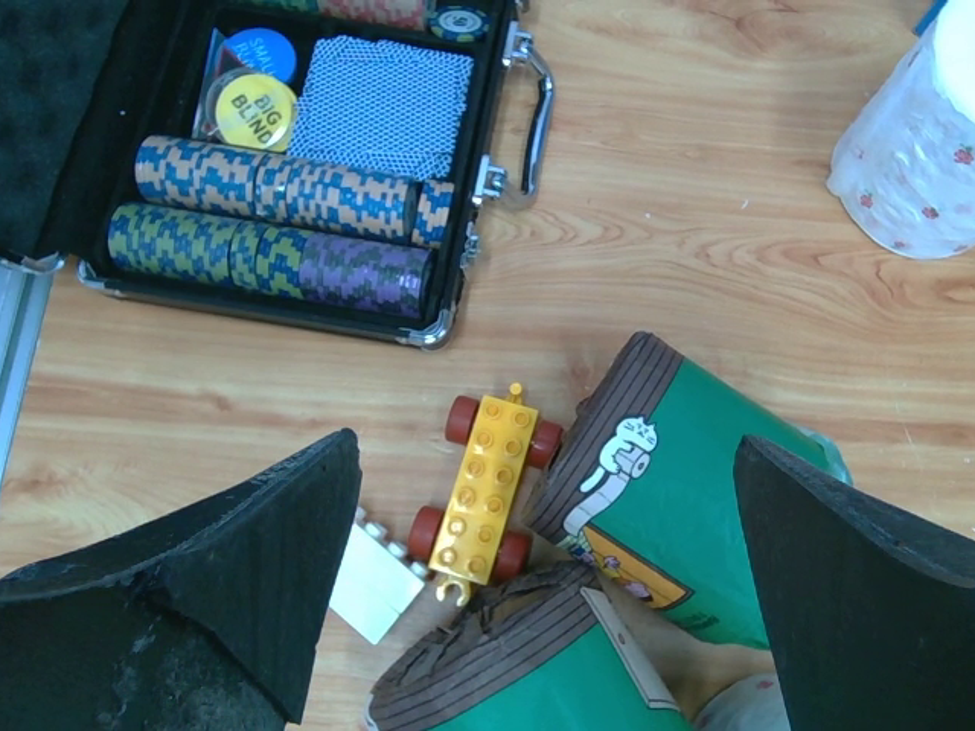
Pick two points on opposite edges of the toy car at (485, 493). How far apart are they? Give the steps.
Physical size ≈ 11.1 cm
Edges: (455, 586), (520, 386)
Size in the image = sqrt((520 - 455)^2 + (586 - 386)^2) = 210 px
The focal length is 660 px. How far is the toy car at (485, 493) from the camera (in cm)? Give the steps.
Depth = focal length * physical size / size in the image = 660 * 11.1 / 210 = 34.9 cm
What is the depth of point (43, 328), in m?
0.39
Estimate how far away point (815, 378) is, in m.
0.40
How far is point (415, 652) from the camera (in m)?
0.30
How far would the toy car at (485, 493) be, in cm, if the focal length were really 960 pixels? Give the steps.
Depth = focal length * physical size / size in the image = 960 * 11.1 / 210 = 50.7 cm
